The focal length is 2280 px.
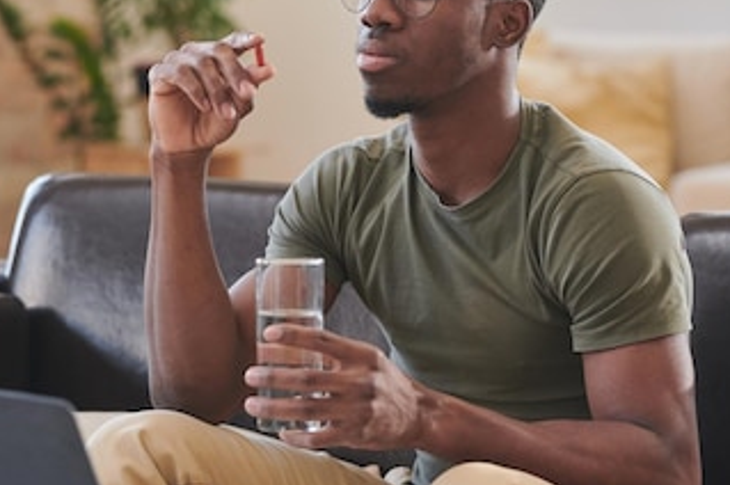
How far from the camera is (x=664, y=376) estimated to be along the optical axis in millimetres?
2180

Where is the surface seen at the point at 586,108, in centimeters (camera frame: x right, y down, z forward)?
(58, -35, 592)

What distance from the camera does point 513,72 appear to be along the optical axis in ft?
7.99

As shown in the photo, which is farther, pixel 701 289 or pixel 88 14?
pixel 88 14

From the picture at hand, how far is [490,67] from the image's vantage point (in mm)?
2392

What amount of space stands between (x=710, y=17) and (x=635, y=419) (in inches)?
183

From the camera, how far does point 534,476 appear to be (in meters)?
2.11

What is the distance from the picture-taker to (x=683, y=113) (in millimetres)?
6087

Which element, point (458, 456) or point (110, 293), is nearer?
point (458, 456)

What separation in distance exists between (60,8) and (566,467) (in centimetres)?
449

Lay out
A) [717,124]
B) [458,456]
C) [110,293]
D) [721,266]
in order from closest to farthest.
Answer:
1. [458,456]
2. [721,266]
3. [110,293]
4. [717,124]

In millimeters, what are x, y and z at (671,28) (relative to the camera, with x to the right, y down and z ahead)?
(903, -630, 6720)

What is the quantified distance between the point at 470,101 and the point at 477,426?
40cm

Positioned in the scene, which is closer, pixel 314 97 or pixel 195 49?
pixel 195 49

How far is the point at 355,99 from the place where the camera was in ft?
21.5

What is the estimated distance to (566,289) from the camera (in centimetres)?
226

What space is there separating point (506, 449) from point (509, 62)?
47 cm

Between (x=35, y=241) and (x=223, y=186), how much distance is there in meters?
0.31

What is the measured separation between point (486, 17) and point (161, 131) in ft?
1.19

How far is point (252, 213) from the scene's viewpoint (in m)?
2.90

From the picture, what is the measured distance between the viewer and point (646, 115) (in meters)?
5.96

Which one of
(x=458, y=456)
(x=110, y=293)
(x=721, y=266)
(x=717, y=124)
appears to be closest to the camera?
(x=458, y=456)

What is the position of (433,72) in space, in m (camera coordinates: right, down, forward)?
(0.07, -0.18, 2.35)
